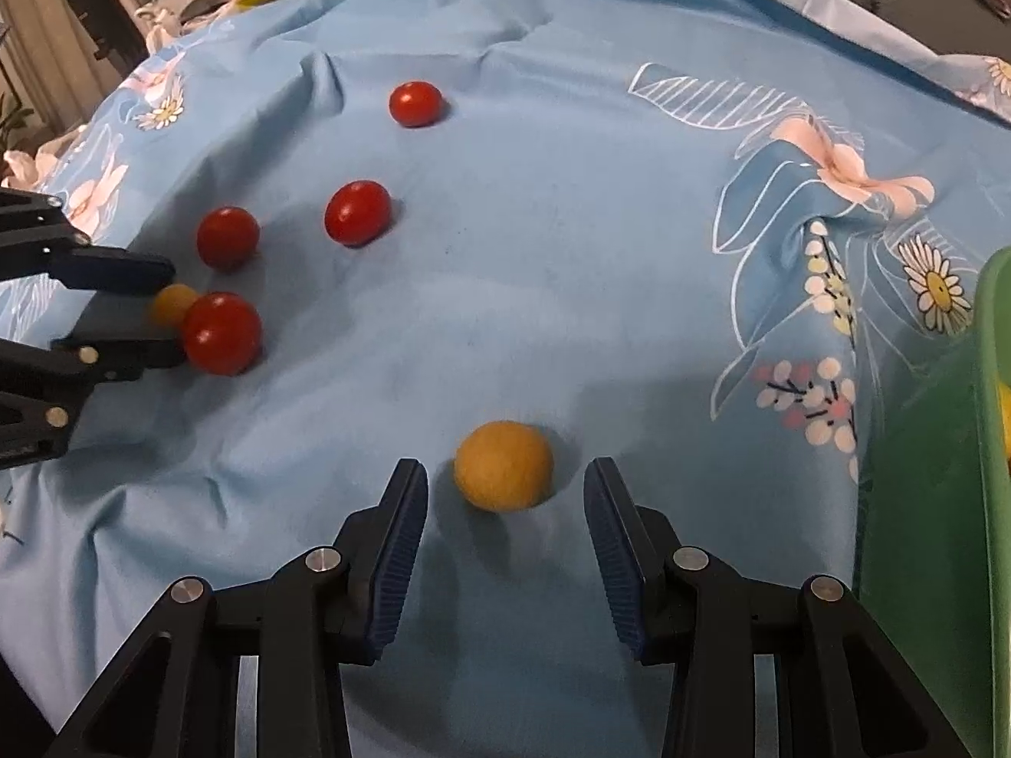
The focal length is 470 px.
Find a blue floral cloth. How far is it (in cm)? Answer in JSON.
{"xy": [690, 232], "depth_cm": 18.7}
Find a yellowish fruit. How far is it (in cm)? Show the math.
Pixel: (503, 464)
Edges: (454, 466), (553, 466)
Apparent size = 553 − 454 = 99 px
Actual size ≈ 2.6 cm
Distance = focal length × actual size / apparent size = 470 × 2.6 / 99 = 12.3 cm
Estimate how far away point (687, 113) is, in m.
0.208
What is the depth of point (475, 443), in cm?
12.3
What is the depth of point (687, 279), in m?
0.174
